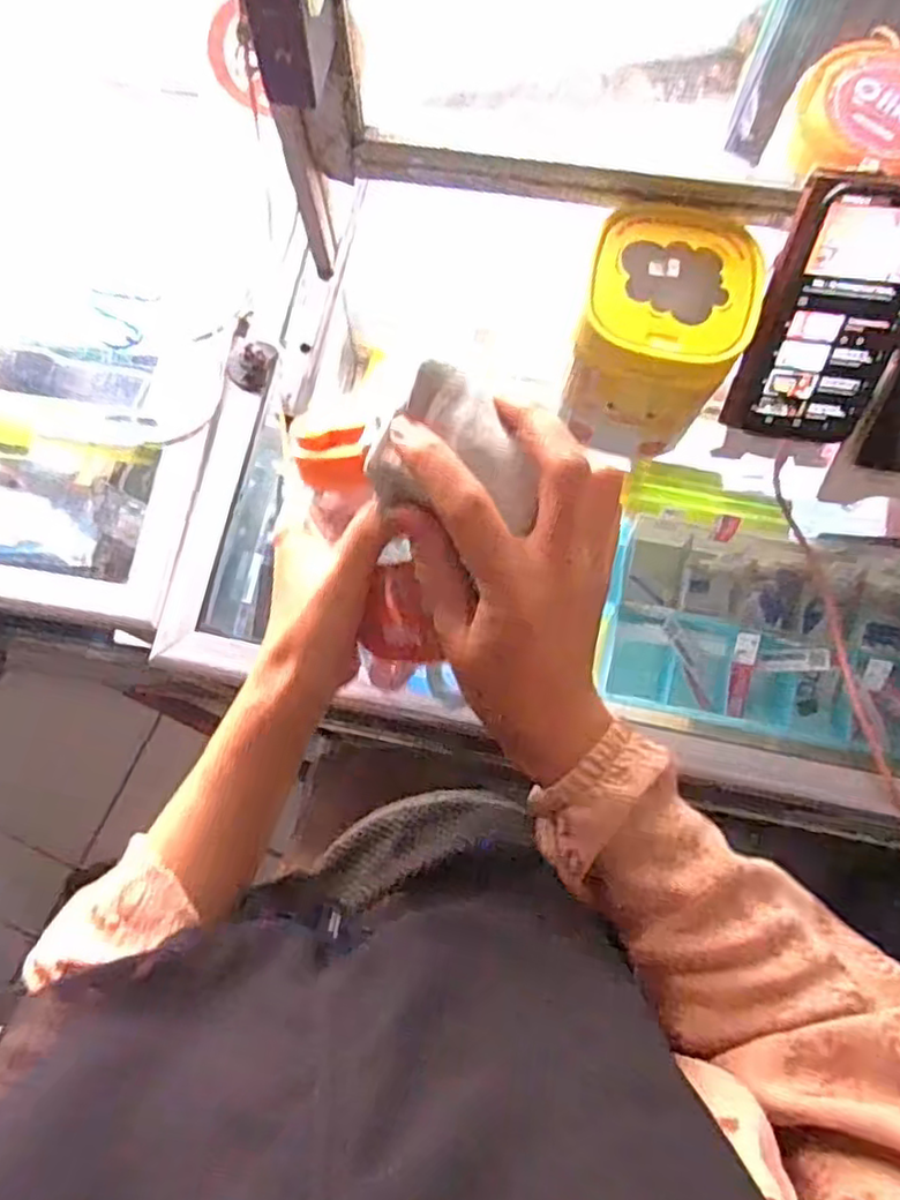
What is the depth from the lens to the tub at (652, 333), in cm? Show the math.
Edges: (692, 210), (634, 462)
Physical size across the view ≈ 17.5 cm
Apparent size = √((692 - 634)² + (462 - 210)²) = 259 px
Focal length ≈ 760 px
Distance = focal length · physical size / apparent size = 760 · 17.5 / 259 = 51.4 cm
